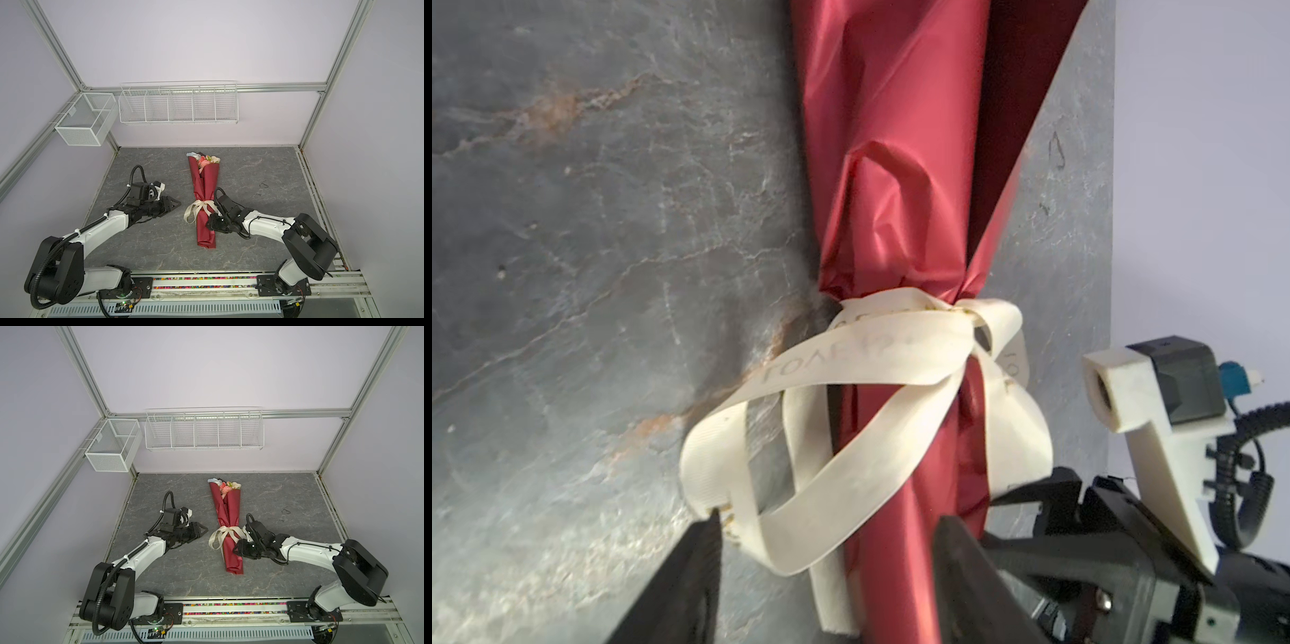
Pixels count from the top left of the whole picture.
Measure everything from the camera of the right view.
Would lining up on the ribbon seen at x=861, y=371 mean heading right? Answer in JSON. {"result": true}
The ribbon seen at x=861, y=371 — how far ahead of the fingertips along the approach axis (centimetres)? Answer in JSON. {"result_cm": 7}
